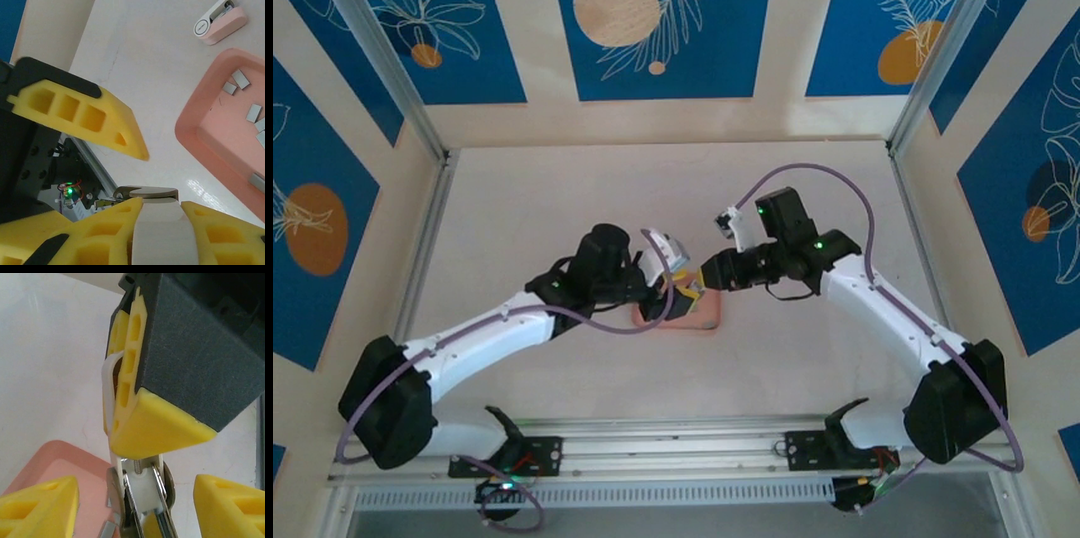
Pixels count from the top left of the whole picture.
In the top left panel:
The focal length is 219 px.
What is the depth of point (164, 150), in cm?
35.0
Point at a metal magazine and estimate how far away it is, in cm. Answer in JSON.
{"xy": [156, 238], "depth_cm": 5.4}
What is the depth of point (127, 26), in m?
0.461
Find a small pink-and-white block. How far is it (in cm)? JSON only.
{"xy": [221, 22], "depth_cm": 28.1}
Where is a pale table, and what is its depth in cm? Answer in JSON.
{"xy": [152, 55], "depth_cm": 39.8}
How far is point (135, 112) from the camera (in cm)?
41.1
